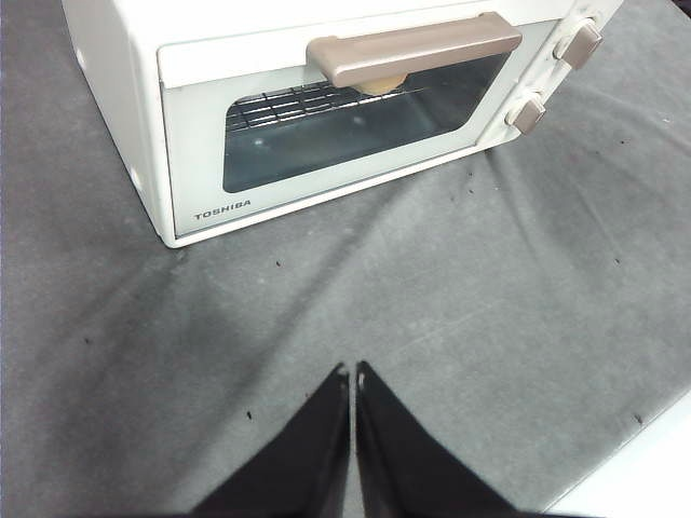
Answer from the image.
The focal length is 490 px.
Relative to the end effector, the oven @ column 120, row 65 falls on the left.
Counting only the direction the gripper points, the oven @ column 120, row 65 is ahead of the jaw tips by 0.163 m.
